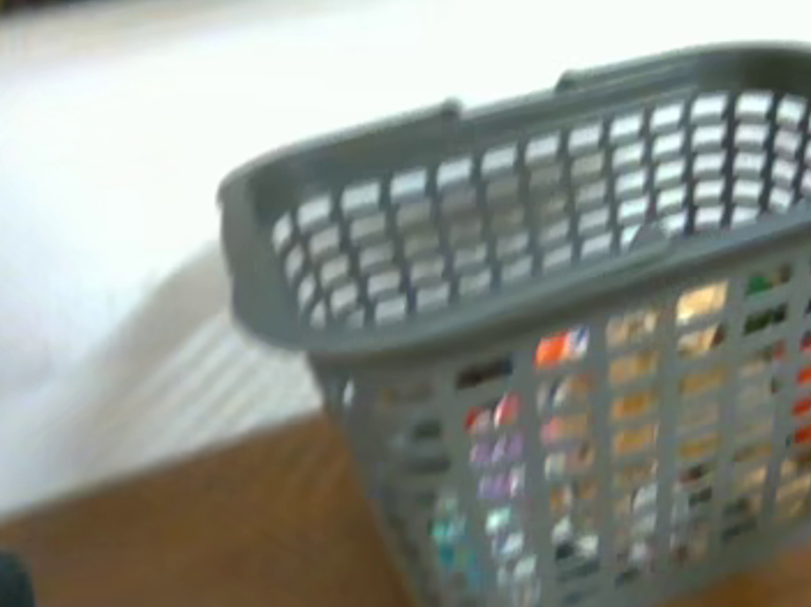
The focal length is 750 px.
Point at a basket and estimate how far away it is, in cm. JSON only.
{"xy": [611, 280], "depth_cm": 30.2}
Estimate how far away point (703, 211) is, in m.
0.643
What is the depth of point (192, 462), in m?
0.694
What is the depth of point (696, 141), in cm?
62.3
